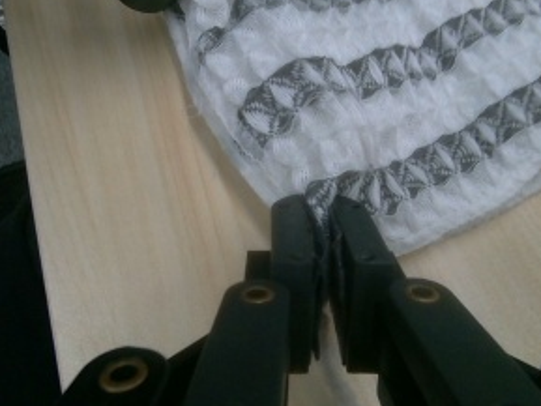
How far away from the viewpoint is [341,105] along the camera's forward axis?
115 mm

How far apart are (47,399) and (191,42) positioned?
0.643 feet

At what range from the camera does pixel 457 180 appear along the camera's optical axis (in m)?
0.102

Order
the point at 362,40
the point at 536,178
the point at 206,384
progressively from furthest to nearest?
the point at 362,40
the point at 536,178
the point at 206,384

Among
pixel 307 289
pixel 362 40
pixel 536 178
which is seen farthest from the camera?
pixel 362 40

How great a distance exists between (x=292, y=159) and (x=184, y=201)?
0.139ft

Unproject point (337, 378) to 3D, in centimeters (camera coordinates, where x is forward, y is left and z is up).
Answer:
(8.9, -1.5, -3.9)

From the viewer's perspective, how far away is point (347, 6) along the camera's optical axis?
0.144m

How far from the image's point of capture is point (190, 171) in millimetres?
136

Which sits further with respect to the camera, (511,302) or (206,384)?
(511,302)

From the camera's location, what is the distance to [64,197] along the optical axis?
13.5cm

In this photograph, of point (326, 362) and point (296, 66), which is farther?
point (296, 66)

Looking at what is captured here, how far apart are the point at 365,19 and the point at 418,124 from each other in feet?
0.164

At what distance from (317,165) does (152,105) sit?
72mm

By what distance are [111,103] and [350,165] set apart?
93 mm

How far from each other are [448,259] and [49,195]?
0.123 m

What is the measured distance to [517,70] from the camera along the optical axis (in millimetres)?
123

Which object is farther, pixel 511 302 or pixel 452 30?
pixel 452 30

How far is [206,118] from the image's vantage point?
13.4 centimetres

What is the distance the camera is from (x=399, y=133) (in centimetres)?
11.3

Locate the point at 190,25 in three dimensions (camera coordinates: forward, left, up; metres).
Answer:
(0.139, 0.027, 0.061)

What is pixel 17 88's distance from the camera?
15.3 centimetres

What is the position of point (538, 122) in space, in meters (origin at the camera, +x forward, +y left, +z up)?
(0.112, -0.075, 0.023)
